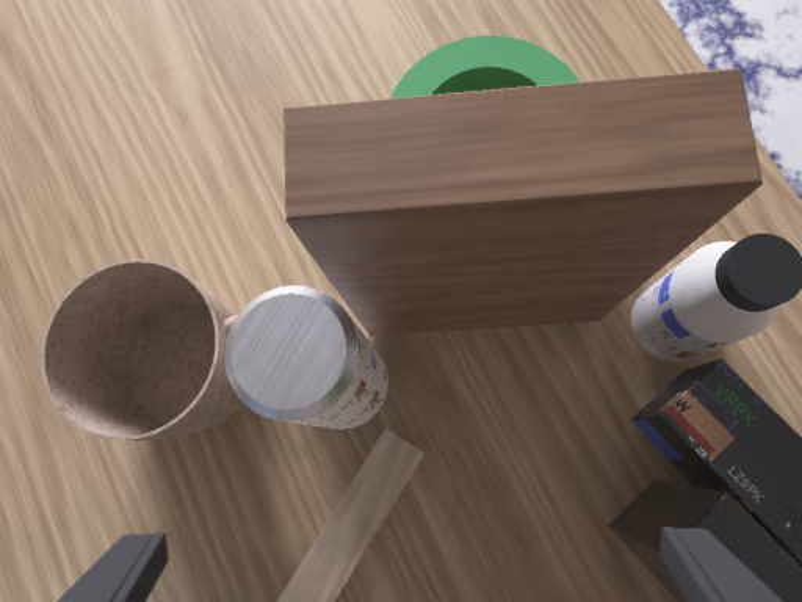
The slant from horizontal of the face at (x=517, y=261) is 90 degrees.
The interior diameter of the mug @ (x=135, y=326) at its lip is 8.3 cm.
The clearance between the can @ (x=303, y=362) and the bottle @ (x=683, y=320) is 14.3 cm.
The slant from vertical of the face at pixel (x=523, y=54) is 90 degrees.
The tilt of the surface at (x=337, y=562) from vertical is 90 degrees.
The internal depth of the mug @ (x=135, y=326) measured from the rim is 7.6 cm.
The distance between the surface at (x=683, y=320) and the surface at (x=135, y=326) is 29.6 cm.
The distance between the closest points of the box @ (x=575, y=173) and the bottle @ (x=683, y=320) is 1.8 cm.
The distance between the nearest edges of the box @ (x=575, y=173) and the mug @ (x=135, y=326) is 3.6 cm.
